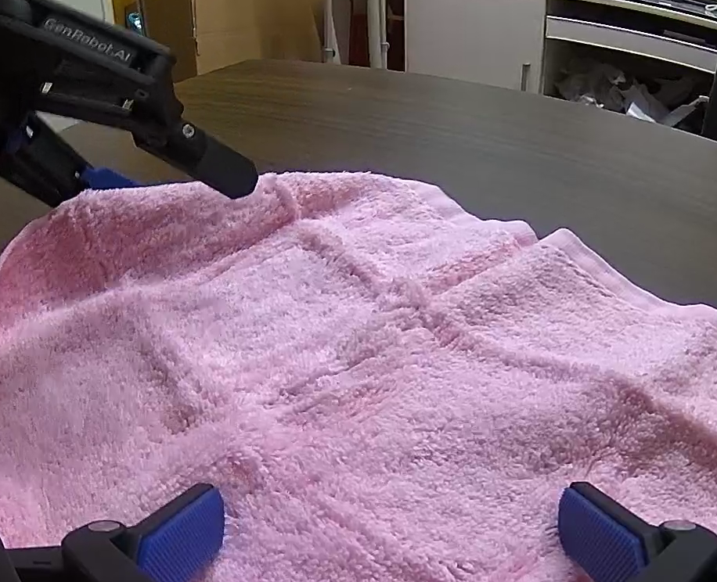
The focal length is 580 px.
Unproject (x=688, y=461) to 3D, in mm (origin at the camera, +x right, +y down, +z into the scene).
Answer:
(103, 51, 156)

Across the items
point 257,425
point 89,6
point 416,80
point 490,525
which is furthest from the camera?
point 89,6

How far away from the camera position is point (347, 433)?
173 mm

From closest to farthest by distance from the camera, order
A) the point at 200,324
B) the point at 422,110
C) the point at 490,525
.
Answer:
the point at 490,525 → the point at 200,324 → the point at 422,110

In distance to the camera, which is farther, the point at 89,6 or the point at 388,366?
the point at 89,6

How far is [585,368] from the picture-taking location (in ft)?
0.619

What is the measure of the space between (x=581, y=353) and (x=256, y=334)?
0.391 feet

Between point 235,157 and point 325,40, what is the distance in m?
1.665

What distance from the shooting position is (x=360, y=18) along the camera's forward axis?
1.672 metres

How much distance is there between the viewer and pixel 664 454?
0.521ft

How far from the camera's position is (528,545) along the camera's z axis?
13.8cm

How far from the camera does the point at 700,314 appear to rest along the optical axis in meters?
0.211

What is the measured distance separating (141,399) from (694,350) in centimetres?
20.2

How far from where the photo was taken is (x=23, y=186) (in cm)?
25.2

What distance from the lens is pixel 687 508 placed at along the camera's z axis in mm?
143

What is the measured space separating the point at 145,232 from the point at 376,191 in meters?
0.117

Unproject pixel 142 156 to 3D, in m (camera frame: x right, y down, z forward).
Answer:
(-0.170, -0.110, 0.433)

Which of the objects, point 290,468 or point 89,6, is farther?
point 89,6

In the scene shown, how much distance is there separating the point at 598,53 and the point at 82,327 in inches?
61.25

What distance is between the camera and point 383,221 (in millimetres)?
280

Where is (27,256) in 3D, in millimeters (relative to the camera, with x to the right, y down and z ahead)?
(-156, -21, 245)

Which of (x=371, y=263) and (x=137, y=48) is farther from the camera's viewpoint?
(x=371, y=263)

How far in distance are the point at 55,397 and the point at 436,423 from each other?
0.140 metres
